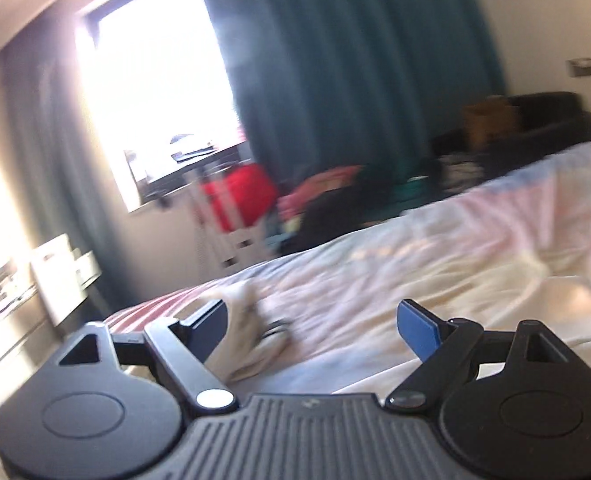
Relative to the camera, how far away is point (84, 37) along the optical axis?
154.7 centimetres

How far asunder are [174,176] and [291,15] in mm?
1130

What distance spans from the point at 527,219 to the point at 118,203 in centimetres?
206.7

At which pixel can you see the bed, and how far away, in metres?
(505, 235), 0.496 metres

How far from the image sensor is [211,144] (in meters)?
1.452

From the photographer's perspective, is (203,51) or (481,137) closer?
(481,137)

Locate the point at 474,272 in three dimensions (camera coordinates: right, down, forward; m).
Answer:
(0.278, 0.052, 0.458)

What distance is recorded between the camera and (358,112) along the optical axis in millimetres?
1600

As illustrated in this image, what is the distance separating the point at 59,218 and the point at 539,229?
7.722 ft

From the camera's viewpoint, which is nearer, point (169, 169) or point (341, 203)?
point (341, 203)

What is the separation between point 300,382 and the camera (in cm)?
39.3

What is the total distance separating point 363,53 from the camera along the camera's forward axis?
1.496 m

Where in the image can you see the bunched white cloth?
(254, 332)

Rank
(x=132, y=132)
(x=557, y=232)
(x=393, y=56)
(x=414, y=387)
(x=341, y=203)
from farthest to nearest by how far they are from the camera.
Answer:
(x=132, y=132)
(x=393, y=56)
(x=341, y=203)
(x=557, y=232)
(x=414, y=387)

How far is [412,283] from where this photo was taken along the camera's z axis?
50.8 centimetres

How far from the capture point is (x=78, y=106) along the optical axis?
166.8 cm

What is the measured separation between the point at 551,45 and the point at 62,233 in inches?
117.30

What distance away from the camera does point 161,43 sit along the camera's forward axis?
64.37 inches

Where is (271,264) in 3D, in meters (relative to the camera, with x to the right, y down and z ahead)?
(-0.058, 0.060, 0.786)
